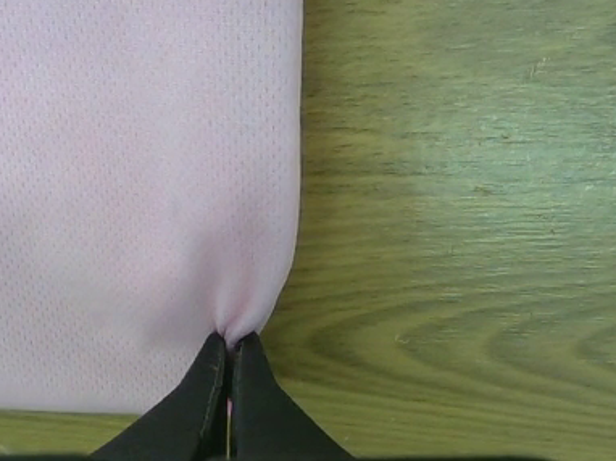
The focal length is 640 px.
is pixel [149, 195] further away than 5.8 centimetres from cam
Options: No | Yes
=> Yes
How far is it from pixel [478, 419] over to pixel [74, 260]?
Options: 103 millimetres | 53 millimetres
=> 103 millimetres
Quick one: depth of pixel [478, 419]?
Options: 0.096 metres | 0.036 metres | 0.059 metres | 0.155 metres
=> 0.155 metres
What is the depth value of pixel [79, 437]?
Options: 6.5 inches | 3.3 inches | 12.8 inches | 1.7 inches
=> 6.5 inches
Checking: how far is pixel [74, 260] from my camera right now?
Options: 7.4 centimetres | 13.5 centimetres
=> 13.5 centimetres
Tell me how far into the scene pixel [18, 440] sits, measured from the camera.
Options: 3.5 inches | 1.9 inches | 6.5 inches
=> 6.5 inches
